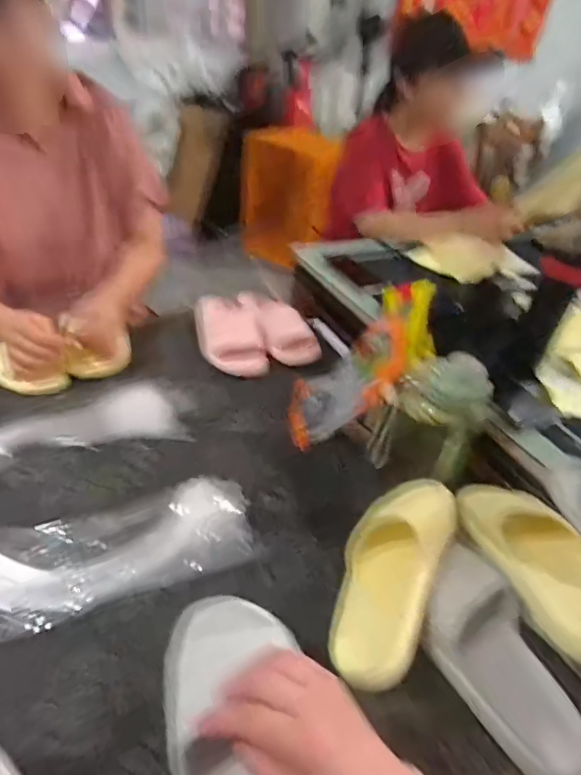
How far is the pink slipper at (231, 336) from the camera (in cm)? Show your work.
Edges: (231, 299), (231, 376)
Real size across the view ≈ 15.6 cm
Size in pixels = 376 - 299 = 77 px
Focal length ≈ 490 px
Depth = focal length · real size / size in pixels = 490 · 15.6 / 77 = 99.3 cm
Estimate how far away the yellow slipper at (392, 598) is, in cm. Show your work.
Edges: (422, 479), (353, 688)
Real size across the view ≈ 24.9 cm
Size in pixels = √((422 - 353)² + (688 - 479)²) = 220 px
Depth = focal length · real size / size in pixels = 490 · 24.9 / 220 = 55.5 cm
